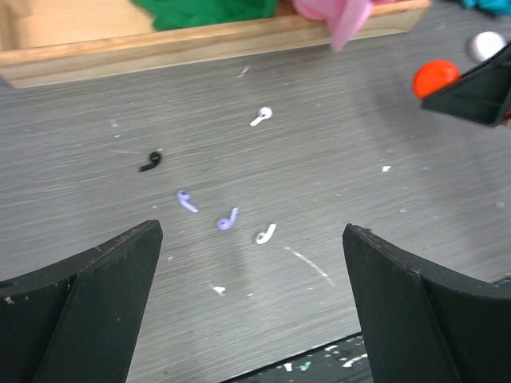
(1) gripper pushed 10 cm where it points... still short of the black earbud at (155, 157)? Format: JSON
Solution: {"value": true}
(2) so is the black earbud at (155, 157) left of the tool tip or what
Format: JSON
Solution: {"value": true}
